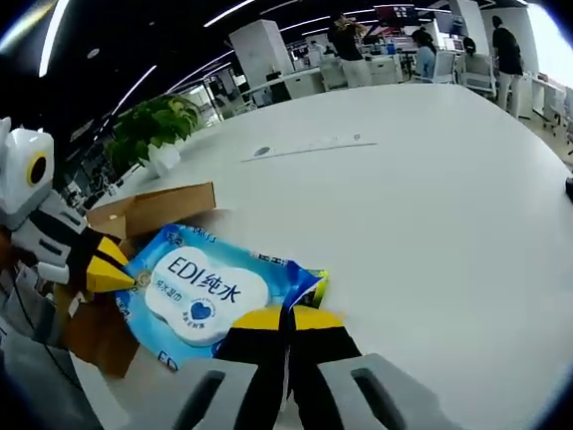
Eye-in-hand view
Of the spot at pixel x=434, y=67 and the spot at pixel x=449, y=283, which has the smaller depth?
the spot at pixel x=449, y=283
From the camera's viewpoint, is the spot at pixel x=251, y=52 closer in than the spot at pixel x=443, y=285? (Y/N)
N
Work out how far the spot at pixel x=213, y=133 is from the camera's viewpoint.
roughly 34.4 inches
Depth estimate for the spot at pixel x=398, y=346, please.
roughly 4.4 inches
